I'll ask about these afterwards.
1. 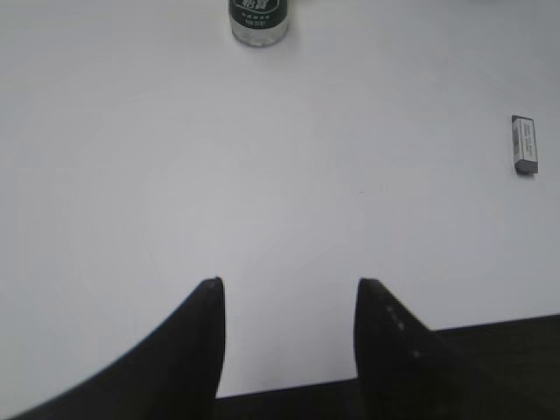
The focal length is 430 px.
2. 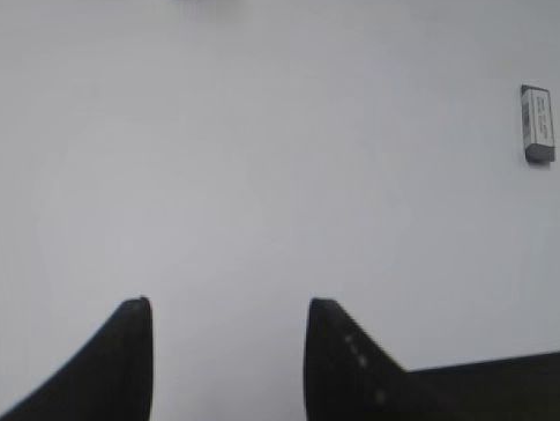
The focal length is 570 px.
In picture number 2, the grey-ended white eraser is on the right.
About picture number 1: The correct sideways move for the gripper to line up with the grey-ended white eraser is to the right.
